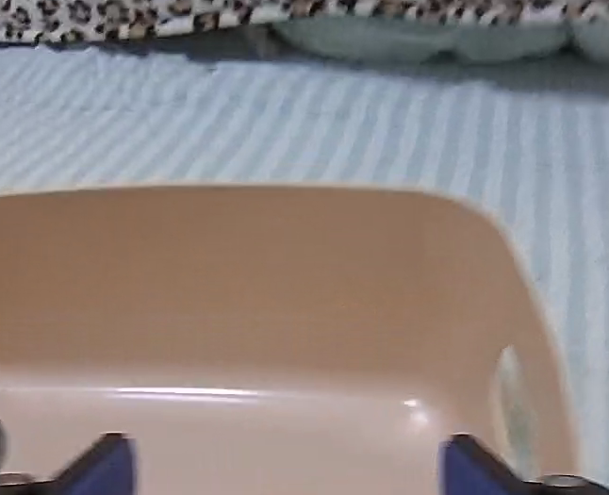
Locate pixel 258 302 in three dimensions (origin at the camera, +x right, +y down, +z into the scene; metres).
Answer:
(-0.021, 0.025, 0.327)

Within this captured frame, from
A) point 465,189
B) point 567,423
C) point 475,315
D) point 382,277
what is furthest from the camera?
point 465,189

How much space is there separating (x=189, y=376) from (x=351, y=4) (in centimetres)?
41.4

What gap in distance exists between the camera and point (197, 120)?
590 millimetres

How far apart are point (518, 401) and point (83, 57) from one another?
608 mm

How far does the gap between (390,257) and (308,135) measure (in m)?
0.281

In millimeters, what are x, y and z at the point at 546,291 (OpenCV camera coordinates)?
(145, 26, 406)

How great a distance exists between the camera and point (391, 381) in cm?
34.1

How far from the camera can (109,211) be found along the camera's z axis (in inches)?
12.05

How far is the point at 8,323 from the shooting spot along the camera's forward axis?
1.117 ft

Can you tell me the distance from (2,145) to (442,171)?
36.9 cm

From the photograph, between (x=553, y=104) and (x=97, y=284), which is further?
(x=553, y=104)

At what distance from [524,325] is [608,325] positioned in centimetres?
16.9

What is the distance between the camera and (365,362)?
0.341 meters

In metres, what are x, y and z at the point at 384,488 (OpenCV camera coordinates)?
(0.036, 0.109, 0.304)

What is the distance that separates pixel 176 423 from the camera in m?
0.337

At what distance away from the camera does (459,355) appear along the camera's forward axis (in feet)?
1.012

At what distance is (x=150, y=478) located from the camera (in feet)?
1.023

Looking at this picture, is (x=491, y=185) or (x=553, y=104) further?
(x=553, y=104)

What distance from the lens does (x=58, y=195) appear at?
30.3 cm

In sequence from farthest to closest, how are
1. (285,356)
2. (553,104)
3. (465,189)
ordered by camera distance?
(553,104)
(465,189)
(285,356)

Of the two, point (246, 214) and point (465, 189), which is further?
point (465, 189)

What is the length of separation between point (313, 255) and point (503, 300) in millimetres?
89
